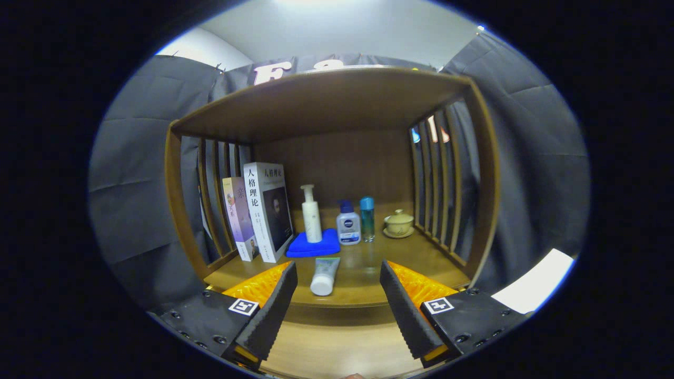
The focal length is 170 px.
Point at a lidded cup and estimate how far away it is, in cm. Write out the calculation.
Location: (398, 221)
Edges: (384, 223), (413, 223)
Span in pixels = 413 - 384 = 29 px
Physical span ≈ 8.1 cm
Depth = focal length * physical span / span in pixels = 170 * 8.1 / 29 = 47.5 cm
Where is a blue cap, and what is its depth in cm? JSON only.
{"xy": [346, 207], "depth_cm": 44.0}
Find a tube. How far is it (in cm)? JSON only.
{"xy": [325, 275], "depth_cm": 26.1}
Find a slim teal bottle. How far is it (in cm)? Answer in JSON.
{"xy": [368, 218], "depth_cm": 45.1}
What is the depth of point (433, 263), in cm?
29.9
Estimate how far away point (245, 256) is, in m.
0.361
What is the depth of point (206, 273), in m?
0.259
